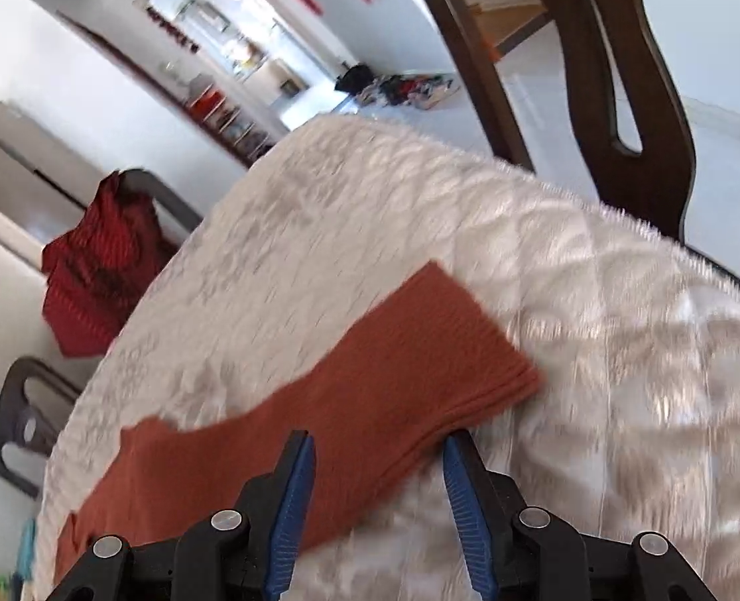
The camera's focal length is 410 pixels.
Operator: How far off is point (648, 400) from whoever took this picture? Roughly is fine.
Robot: about 85 millimeters
Operator: How far away does the dark wooden chair seen at (611, 59) sit from the point where this was shot? Roughly is fine.
Robot: about 261 millimeters
Operator: Work out how far point (428, 195) is from the camera's viewpoint. Roughly is fine.
Robot: about 196 millimeters
Operator: Check whether the distance from the camera to point (387, 275) is below 90 millimeters. Answer yes or no.
Robot: no
Operator: how far away is point (257, 226) from the camera in this shot
Roughly is fine.
Robot: about 339 millimeters
Operator: Point (589, 43) vs point (87, 52): is the first one farther from the camera? Answer yes or no.
Robot: no
